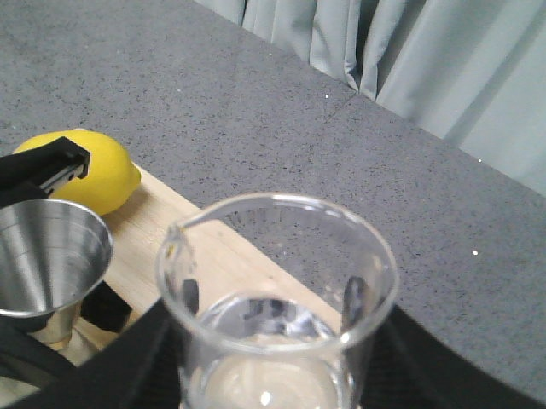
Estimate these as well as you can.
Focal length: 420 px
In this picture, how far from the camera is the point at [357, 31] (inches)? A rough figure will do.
~21 inches
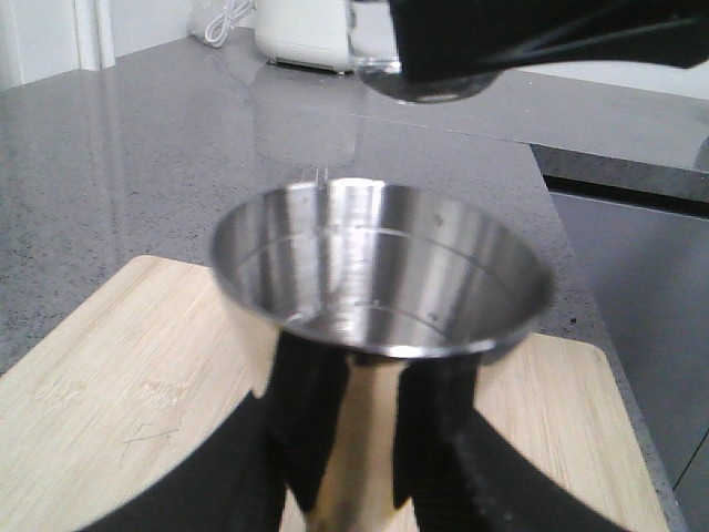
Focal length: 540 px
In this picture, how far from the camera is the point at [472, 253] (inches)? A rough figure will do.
~4 inches
